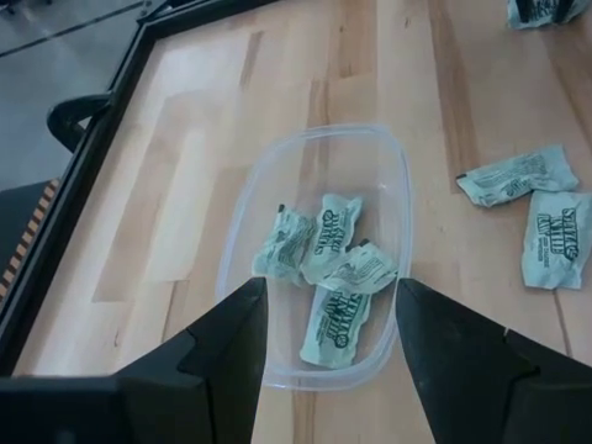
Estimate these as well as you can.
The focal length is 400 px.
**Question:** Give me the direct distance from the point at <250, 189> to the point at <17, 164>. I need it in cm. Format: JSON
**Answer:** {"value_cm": 245}

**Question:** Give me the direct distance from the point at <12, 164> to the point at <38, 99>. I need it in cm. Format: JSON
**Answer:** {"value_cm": 56}

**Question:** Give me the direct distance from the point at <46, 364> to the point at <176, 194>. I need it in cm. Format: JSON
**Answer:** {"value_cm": 16}

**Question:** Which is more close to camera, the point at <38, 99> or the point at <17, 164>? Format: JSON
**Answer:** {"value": "point at <17, 164>"}

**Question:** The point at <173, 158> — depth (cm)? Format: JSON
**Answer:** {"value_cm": 36}

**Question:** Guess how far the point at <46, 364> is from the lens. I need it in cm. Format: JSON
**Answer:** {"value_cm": 29}

